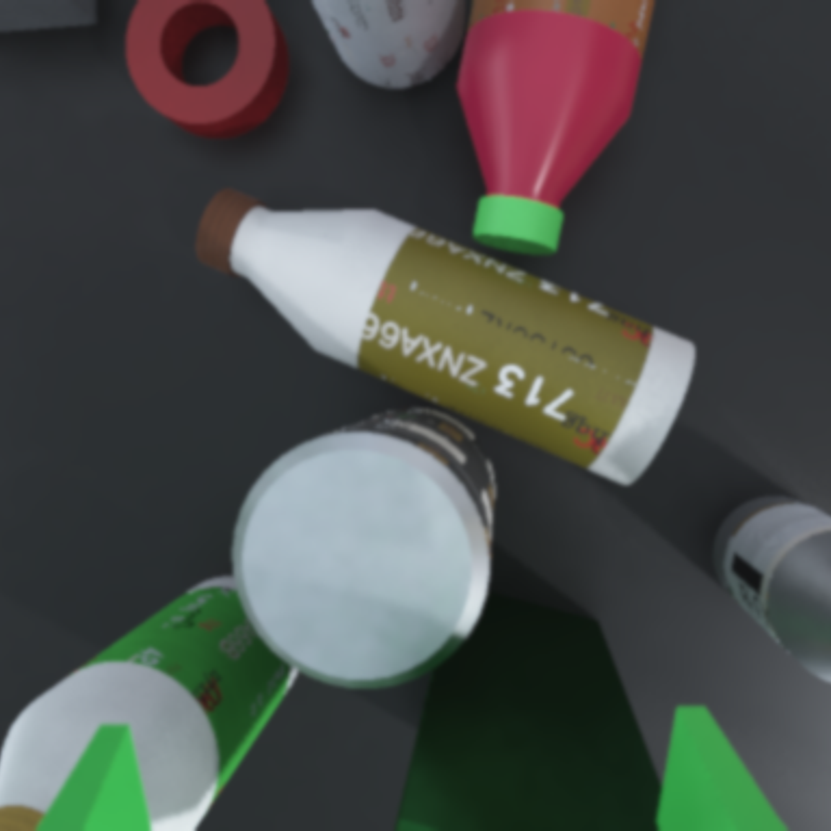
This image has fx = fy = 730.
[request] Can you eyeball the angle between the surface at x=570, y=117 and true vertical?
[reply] 53 degrees
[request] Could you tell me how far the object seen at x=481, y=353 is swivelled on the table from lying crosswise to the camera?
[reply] 23 degrees
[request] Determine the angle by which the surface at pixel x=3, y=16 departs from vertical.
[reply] 0 degrees
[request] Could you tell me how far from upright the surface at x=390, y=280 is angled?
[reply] 78 degrees
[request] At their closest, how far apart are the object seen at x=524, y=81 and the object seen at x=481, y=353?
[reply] 0.2 inches
